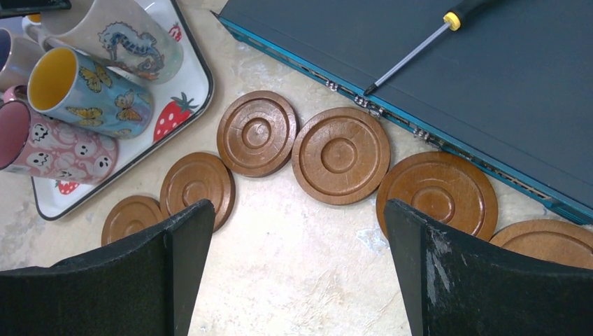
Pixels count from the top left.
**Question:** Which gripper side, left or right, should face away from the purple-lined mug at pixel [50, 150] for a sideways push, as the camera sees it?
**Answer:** right

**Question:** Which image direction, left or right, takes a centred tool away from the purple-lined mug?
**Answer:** right

